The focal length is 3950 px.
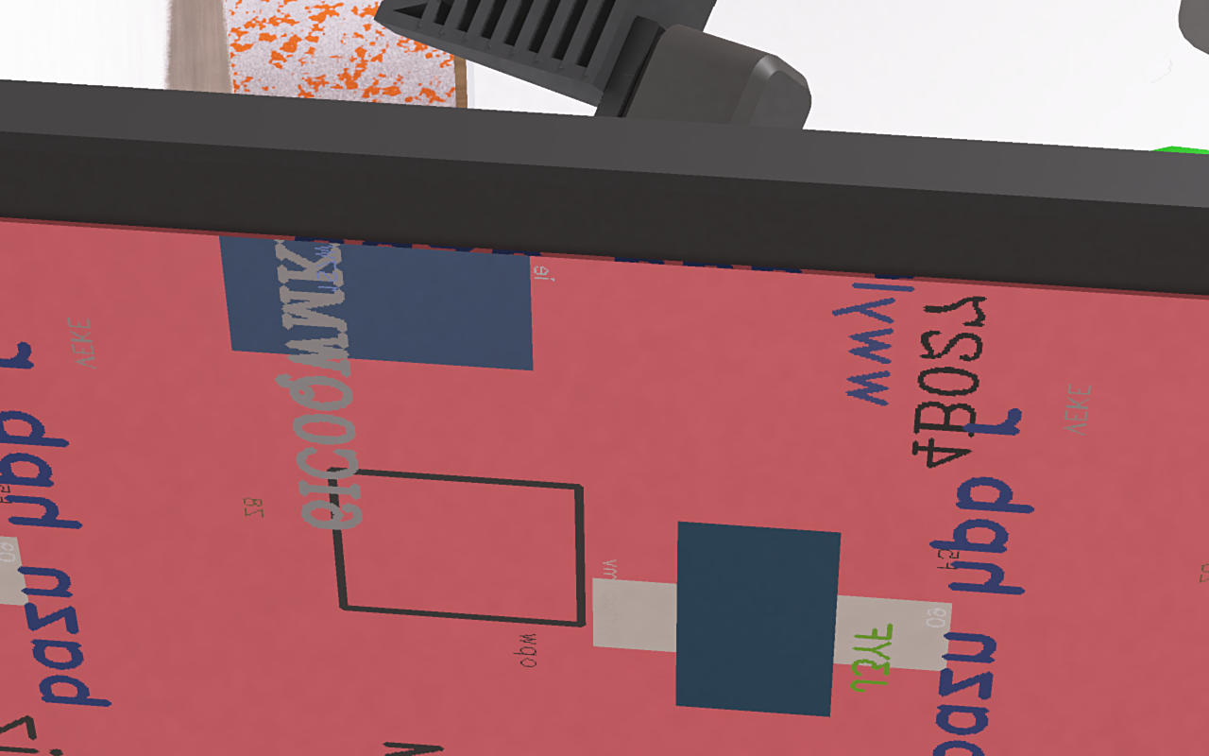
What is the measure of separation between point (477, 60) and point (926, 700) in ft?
1.565

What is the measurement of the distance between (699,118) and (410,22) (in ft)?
0.259

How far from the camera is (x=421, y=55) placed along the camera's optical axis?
2320mm

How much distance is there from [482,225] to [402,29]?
511 millimetres

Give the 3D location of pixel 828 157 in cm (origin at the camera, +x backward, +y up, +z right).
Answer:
(-31.6, 1.8, 1.8)

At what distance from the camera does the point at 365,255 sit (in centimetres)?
32.4

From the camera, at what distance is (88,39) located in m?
0.982

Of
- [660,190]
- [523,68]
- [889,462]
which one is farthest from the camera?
[523,68]

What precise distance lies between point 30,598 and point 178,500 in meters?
0.022

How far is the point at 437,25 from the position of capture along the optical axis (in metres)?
0.819

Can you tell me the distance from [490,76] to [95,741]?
2.145 ft

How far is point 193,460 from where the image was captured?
0.345 metres

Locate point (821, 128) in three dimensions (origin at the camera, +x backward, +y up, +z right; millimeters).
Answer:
(-1008, 63, 55)

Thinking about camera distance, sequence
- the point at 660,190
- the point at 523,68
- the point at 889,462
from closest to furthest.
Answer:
the point at 660,190, the point at 889,462, the point at 523,68

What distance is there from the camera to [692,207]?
1.038 feet

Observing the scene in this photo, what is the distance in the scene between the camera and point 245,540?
13.89 inches

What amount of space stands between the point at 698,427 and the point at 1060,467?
0.101 ft

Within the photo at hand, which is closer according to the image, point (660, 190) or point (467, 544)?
point (660, 190)

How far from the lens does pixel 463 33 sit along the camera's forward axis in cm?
81.4

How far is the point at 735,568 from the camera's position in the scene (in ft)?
1.145

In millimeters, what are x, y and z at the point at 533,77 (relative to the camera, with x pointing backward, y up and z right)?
(-814, 62, -15)

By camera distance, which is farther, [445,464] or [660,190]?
[445,464]

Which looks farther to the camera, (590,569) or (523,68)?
(523,68)
